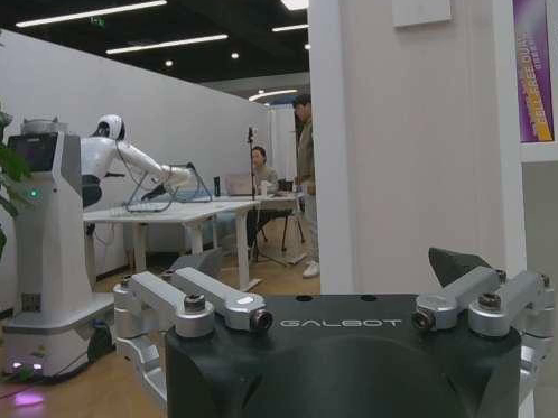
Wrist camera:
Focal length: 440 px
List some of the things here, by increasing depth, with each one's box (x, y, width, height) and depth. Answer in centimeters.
1. white humanoid robot: [3, 115, 191, 263]; 219.6 cm
2. white table: [83, 198, 178, 93]; 299.3 cm
3. laptop: [224, 174, 28, 22]; 441.1 cm

